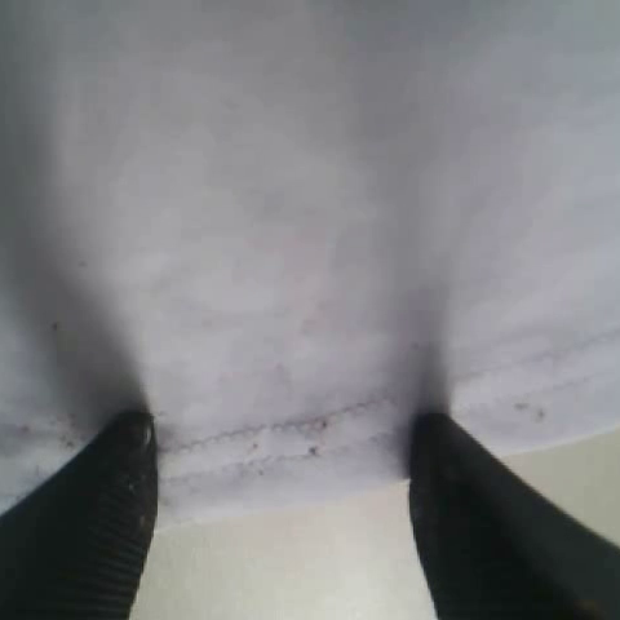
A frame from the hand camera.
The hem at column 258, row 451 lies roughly 4 millimeters from the fingertips.
